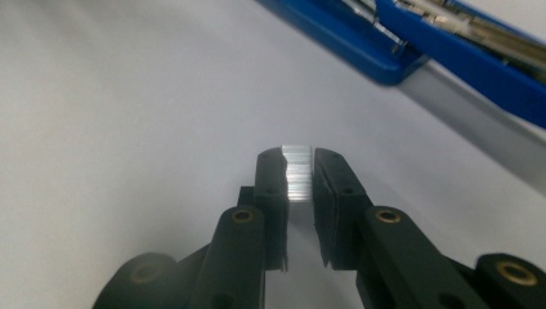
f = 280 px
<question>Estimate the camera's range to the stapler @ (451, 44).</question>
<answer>Approx. 0.119 m</answer>
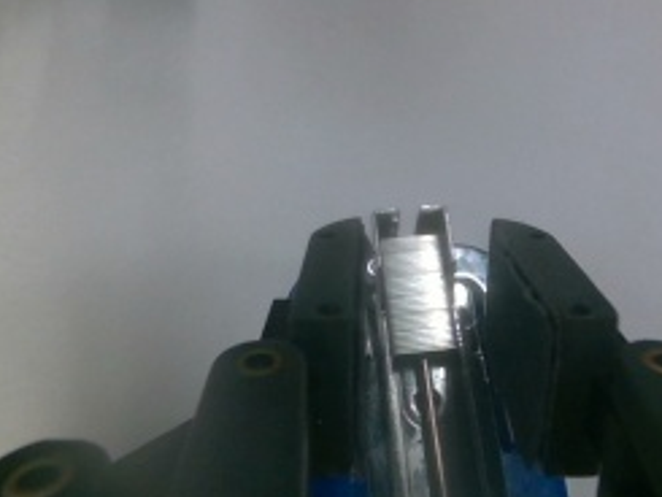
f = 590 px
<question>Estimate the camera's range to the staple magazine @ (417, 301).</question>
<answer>Approx. 0.091 m</answer>
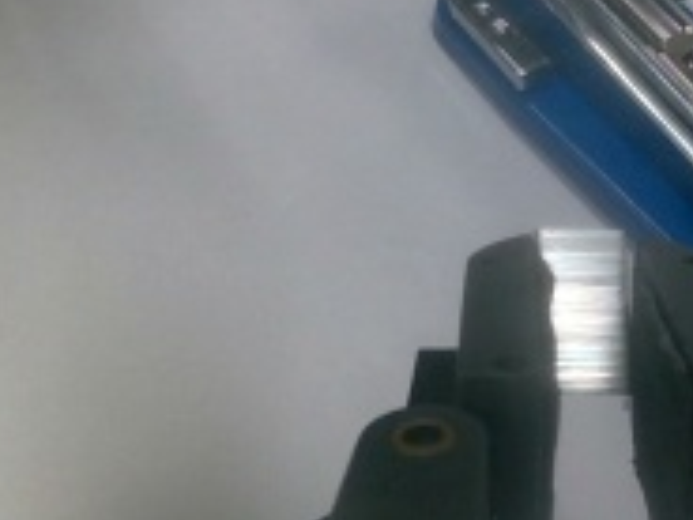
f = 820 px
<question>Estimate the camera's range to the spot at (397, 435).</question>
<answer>Approx. 0.070 m</answer>
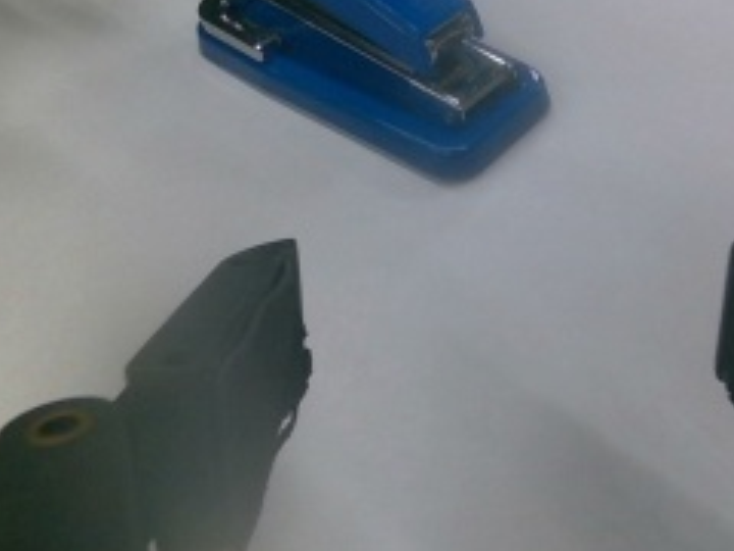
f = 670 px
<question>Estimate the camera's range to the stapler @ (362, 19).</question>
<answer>Approx. 0.191 m</answer>
